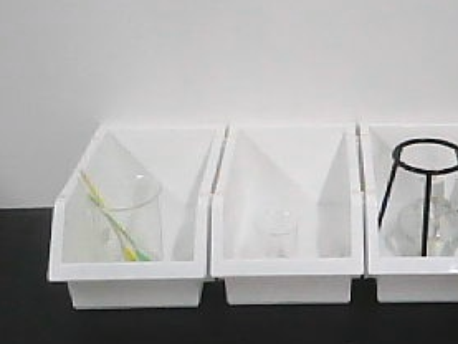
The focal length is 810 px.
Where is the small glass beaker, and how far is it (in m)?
(275, 230), 0.957 m
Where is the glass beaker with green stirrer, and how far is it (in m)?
(133, 205), 1.004 m
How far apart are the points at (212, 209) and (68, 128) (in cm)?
27.7
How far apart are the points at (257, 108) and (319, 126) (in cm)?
8.0
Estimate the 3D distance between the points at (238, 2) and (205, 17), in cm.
4.2
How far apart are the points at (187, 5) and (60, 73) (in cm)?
17.8
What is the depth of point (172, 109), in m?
0.987
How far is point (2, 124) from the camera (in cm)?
99.7
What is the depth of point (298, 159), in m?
1.007
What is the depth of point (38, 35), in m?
0.953
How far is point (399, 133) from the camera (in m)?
0.997
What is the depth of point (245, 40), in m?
0.956
